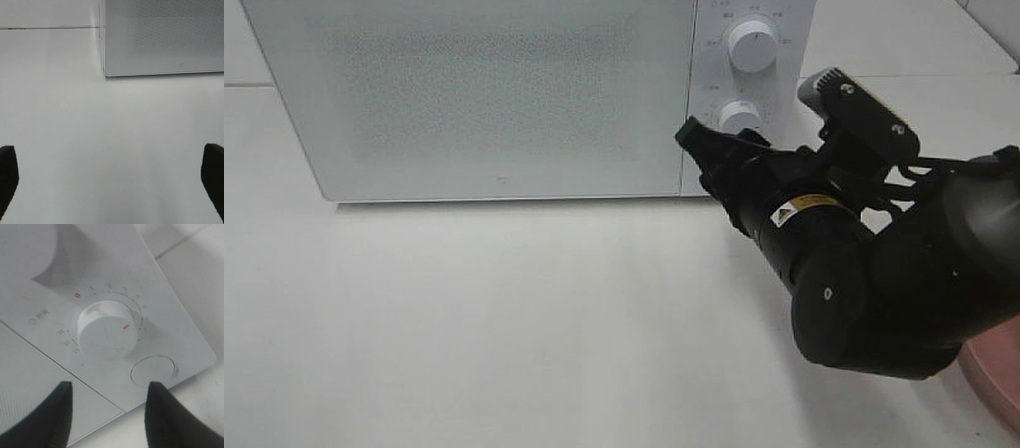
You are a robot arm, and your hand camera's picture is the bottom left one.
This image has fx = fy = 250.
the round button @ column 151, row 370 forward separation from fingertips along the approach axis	3 inches
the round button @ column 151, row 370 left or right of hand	Right
